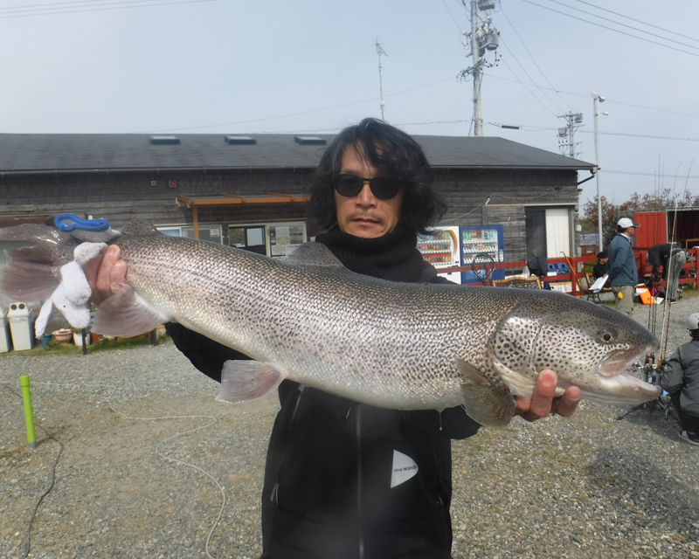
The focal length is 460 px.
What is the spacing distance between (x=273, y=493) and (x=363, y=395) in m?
0.58

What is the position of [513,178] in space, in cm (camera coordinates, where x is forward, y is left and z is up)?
(1589, -562, 346)

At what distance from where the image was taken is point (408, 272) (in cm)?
242

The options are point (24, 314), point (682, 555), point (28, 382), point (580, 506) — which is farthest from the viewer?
point (24, 314)

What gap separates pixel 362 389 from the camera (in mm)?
1914

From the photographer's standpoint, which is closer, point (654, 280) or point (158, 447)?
point (158, 447)

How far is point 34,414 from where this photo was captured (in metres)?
6.73

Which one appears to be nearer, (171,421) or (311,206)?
(311,206)

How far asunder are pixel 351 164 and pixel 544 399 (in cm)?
145

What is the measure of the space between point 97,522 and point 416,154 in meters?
4.09

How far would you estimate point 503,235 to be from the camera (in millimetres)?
15555

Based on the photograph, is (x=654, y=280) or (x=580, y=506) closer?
(x=580, y=506)

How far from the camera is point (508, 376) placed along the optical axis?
189 cm

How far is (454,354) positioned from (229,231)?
12.0 metres

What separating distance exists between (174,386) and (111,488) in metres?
3.22

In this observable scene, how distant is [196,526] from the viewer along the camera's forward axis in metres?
3.99

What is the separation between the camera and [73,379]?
8.27 metres

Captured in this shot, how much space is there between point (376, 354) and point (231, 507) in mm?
3137

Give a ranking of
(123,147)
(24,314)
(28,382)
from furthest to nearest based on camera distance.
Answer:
(123,147), (24,314), (28,382)

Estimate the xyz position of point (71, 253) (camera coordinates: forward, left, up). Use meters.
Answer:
(2.10, 1.26, 0.12)

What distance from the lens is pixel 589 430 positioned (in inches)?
218

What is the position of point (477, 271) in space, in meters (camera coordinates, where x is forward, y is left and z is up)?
(13.04, -3.60, 0.23)

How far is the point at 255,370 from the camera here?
2047 mm
